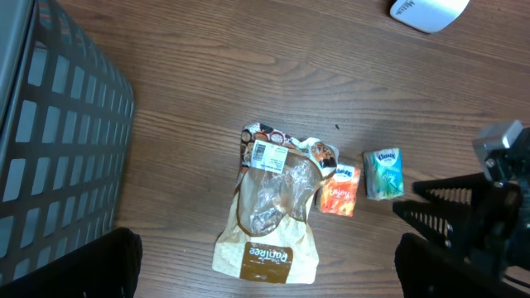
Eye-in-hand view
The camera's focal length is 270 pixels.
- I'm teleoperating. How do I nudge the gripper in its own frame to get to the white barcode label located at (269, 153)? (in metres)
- right 0.004 m, down 0.099 m, forward 0.268 m
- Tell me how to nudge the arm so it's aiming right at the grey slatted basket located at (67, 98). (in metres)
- left 0.154 m, up 0.018 m
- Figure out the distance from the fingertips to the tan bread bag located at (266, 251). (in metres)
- around 0.299 m
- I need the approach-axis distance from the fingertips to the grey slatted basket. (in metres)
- around 0.131 m
